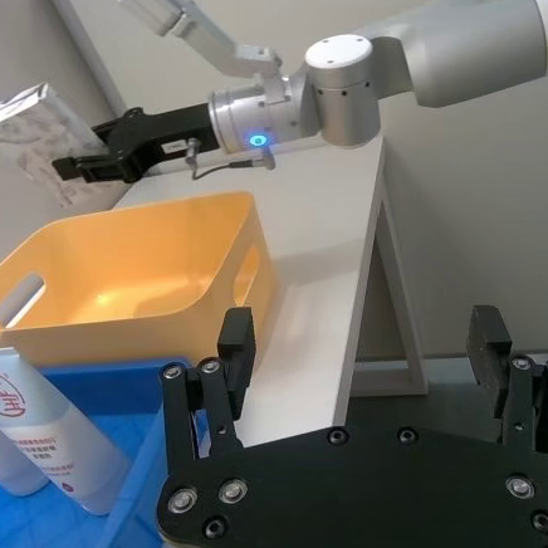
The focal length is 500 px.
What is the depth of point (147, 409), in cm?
52.3
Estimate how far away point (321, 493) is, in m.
0.116
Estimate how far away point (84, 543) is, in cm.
42.6
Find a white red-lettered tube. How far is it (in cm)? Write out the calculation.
Location: (35, 424)
Edge pixels: (15, 444), (64, 395)
Apparent size = √((64 - 15)² + (444 - 395)²) = 69 px
Physical size ≈ 5.4 cm
Distance from the camera = focal length × physical size / apparent size = 500 × 5.4 / 69 = 39.1 cm
